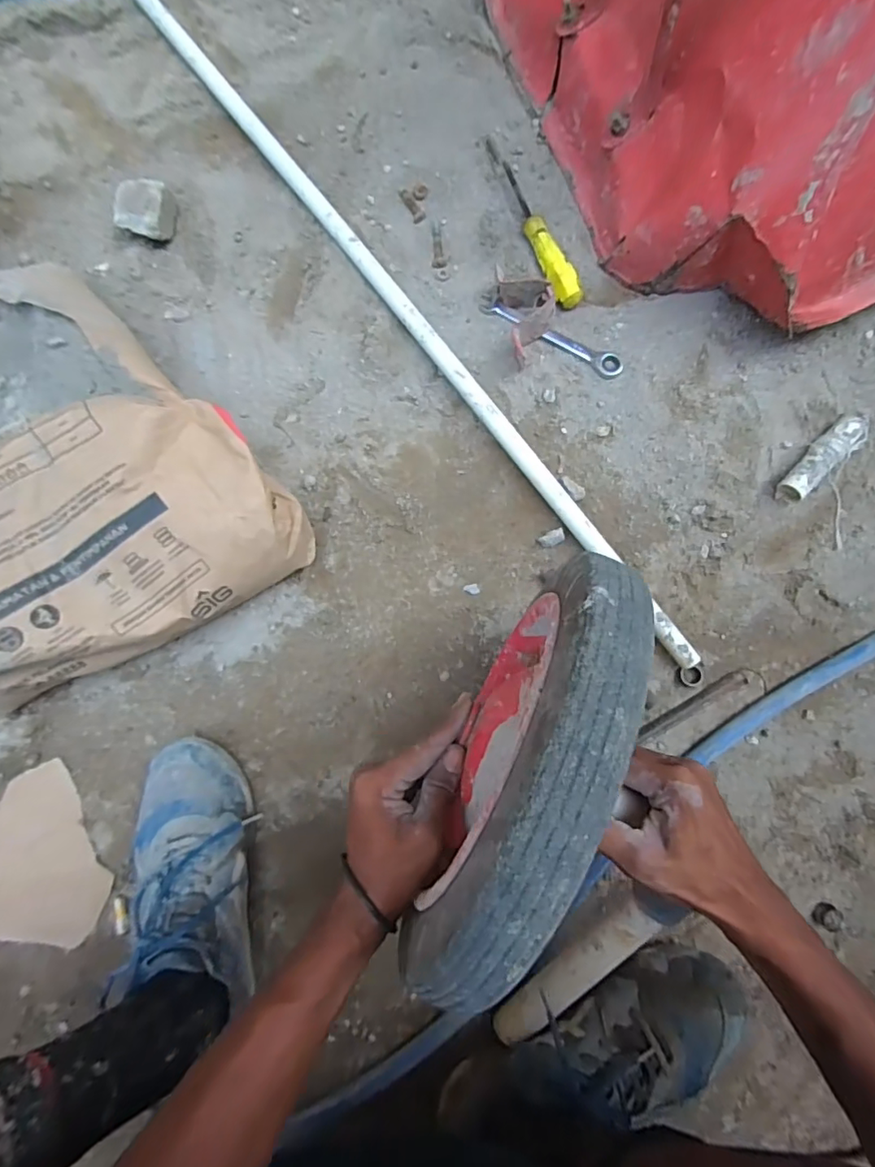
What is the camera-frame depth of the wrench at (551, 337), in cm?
56.0
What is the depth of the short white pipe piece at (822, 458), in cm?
52.8
